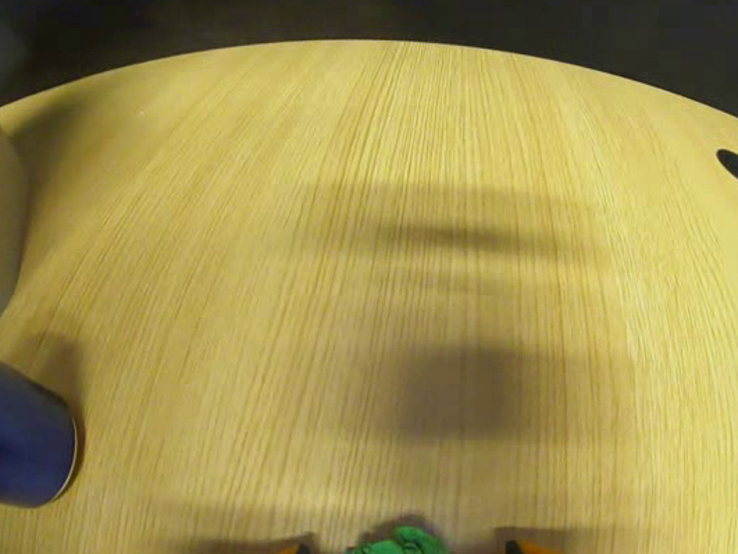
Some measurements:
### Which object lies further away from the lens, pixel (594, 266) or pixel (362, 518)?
pixel (594, 266)

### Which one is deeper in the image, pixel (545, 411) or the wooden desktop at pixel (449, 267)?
the wooden desktop at pixel (449, 267)

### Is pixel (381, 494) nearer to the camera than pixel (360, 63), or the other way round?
pixel (381, 494)

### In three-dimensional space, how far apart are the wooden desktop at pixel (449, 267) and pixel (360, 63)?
10.1 in

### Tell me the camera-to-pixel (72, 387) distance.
6.7 in

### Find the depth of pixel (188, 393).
6.6 in

